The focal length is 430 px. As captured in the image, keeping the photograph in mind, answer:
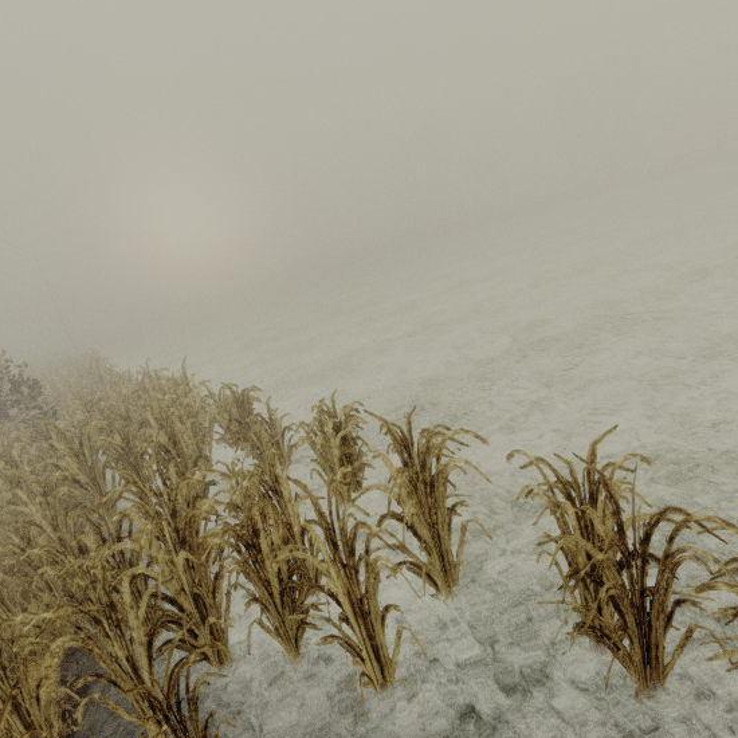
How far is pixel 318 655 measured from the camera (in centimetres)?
371

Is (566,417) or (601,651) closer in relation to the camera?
(601,651)

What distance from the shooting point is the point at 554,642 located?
3294 mm

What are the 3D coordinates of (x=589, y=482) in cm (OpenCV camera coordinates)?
(135, 70, 262)

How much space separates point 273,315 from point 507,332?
85.5 feet

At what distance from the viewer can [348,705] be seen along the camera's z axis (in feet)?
10.6

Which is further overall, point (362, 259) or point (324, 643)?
point (362, 259)

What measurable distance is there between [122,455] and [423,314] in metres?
12.2

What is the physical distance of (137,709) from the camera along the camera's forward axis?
10.2 ft

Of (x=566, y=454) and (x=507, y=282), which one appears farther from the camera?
(x=507, y=282)

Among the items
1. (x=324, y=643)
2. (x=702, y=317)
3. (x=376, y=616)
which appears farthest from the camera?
(x=702, y=317)

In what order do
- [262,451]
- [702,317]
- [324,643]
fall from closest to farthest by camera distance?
[324,643], [262,451], [702,317]

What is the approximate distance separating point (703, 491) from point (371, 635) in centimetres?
370

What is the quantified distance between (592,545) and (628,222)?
27239 mm

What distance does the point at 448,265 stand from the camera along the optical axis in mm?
31913

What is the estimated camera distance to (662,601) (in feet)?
8.09
